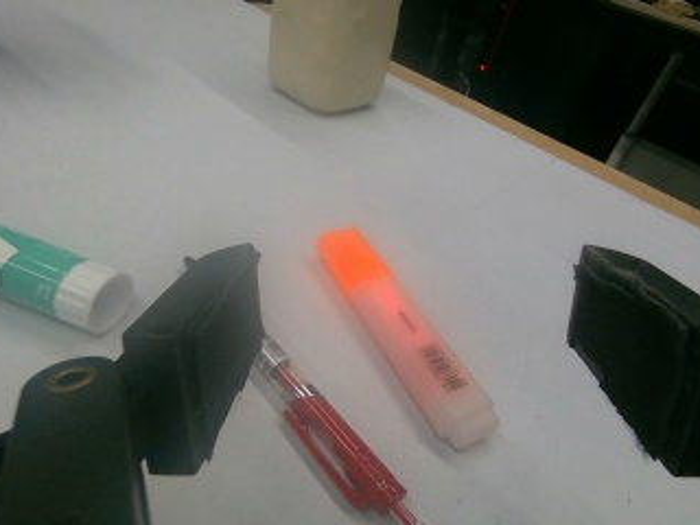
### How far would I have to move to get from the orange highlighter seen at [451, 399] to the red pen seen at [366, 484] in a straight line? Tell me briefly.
About 4.5 centimeters.

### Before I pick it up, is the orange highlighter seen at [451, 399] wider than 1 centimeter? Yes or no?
Yes

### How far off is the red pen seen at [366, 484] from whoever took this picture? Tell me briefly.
Approximately 15.3 centimeters.

